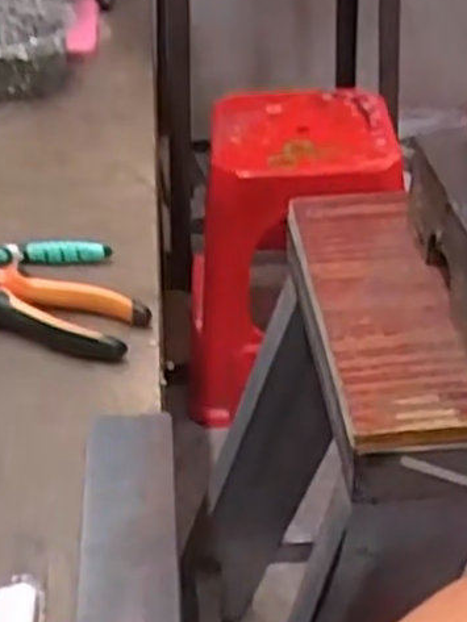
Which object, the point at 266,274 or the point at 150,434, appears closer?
the point at 150,434

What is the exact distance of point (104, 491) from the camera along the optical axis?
502 millimetres

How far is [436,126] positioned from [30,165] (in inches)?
65.83

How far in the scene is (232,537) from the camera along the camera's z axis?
3.496 ft

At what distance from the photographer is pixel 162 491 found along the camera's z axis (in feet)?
1.624

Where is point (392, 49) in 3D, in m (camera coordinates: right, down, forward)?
(0.340, -0.561, 1.998)

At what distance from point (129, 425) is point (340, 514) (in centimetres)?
19.8

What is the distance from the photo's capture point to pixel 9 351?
606 mm

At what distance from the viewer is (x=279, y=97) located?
60.23 inches

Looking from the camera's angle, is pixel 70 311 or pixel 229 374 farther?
pixel 229 374

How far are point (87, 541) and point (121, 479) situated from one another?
4.3cm

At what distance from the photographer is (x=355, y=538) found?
25.36 inches

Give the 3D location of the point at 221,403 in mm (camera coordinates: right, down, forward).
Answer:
(-20, 151, 1526)

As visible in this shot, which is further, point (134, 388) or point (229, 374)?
point (229, 374)

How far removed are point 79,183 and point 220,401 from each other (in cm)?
79.4

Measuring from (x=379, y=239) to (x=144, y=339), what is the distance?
0.254 metres

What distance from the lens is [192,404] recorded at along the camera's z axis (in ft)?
5.122

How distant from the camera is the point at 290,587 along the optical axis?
50.53 inches

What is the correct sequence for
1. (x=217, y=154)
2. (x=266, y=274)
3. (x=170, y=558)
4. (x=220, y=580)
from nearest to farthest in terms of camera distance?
(x=170, y=558) < (x=220, y=580) < (x=217, y=154) < (x=266, y=274)

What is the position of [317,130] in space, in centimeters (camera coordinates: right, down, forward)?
(13.2, -28.4, 146.8)

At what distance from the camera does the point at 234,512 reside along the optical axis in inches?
41.03

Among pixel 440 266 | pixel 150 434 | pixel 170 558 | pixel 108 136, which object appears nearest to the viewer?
pixel 170 558

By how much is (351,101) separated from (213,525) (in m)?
0.799
